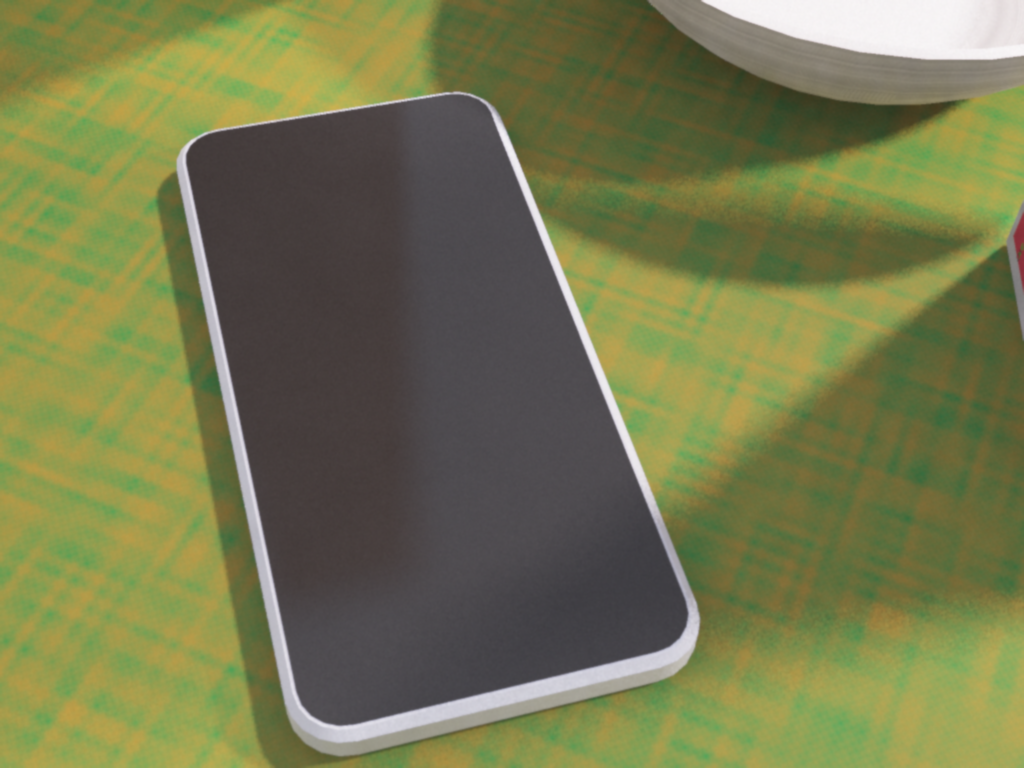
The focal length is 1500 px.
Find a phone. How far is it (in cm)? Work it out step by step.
Location: (422, 429)
Edge pixels: (234, 453), (604, 376)
Size in pixels = √((604 - 234)² + (453 - 376)²) = 378 px
Physical size ≈ 7.0 cm
Depth = focal length × physical size / size in pixels = 1500 × 7.0 / 378 = 27.8 cm
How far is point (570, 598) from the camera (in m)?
0.25
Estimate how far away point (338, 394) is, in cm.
27.6
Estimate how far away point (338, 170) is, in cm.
31.3
